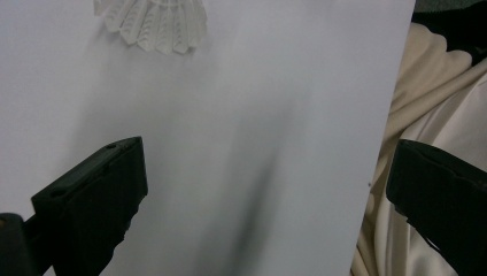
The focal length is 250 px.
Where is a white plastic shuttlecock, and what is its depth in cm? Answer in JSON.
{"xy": [160, 24], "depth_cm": 17.3}
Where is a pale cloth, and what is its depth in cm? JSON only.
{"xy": [439, 75], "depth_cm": 24.0}
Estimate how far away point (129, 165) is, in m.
0.079
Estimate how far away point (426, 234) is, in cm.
7.4
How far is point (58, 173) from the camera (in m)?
0.156
